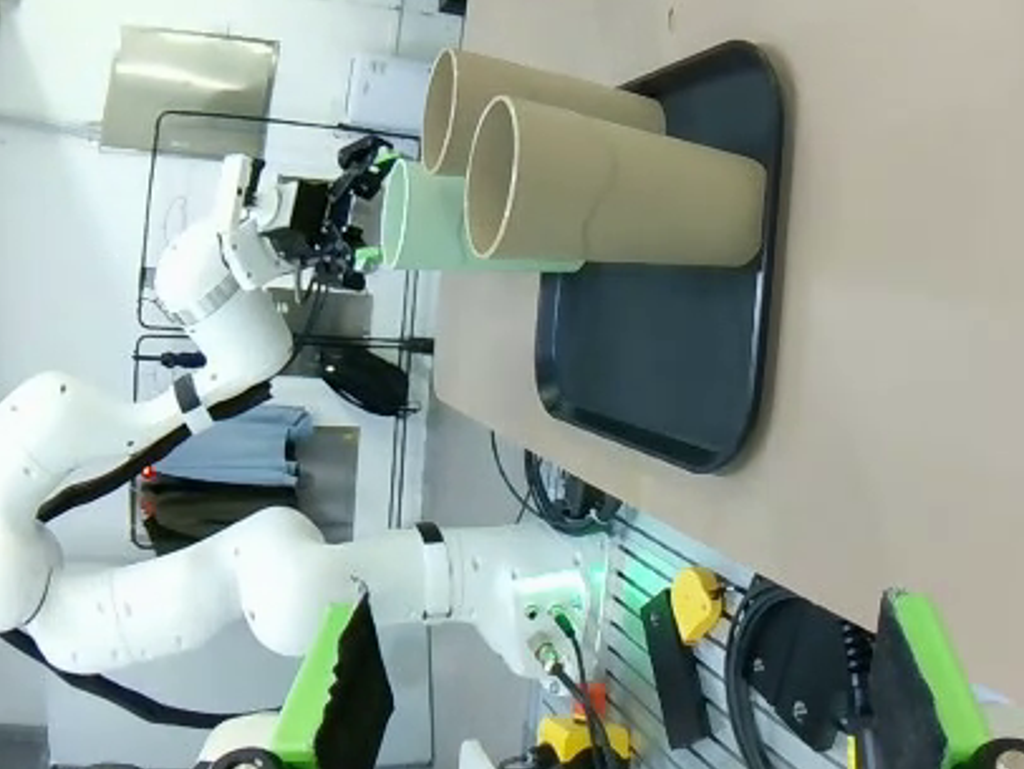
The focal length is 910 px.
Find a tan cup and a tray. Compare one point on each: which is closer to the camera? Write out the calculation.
Tan cup: pixel (563, 187), depth ≈ 44.4 cm
Tray: pixel (651, 351), depth ≈ 63.4 cm
Comparison: 44.4 < 63.4
Answer: tan cup
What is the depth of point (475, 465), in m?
3.84
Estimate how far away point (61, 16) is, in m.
3.64
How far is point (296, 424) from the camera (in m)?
4.11
